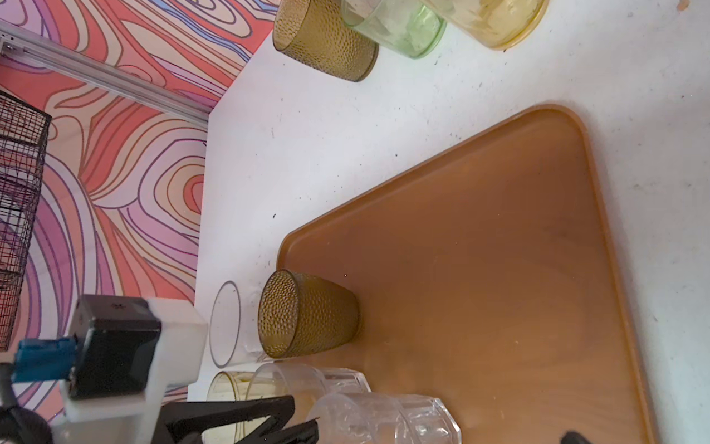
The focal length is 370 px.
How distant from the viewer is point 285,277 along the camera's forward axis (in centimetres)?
33.1

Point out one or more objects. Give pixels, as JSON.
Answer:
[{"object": "plain clear glass", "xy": [224, 324]}, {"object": "yellowish glass", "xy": [224, 394]}]

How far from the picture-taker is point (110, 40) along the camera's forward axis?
772 millimetres

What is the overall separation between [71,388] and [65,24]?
0.829 meters

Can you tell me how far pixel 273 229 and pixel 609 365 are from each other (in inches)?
17.43

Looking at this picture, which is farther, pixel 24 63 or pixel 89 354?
pixel 24 63

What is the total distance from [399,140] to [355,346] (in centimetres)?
19.6

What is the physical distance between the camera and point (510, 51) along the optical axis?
294mm

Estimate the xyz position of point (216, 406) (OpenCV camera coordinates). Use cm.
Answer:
(-8.1, 10.3, 22.2)

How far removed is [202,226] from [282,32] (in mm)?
494

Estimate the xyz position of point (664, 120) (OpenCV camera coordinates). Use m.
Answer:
(0.175, -0.053, 0.204)

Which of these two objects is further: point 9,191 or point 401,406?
point 9,191

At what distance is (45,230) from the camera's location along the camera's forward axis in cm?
70.1

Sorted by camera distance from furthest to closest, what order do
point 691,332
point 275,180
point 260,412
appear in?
point 275,180 → point 260,412 → point 691,332

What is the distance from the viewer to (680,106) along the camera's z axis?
0.656 ft

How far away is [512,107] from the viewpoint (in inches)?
11.15

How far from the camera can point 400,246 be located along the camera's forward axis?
342 mm

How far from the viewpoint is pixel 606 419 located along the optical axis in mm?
194
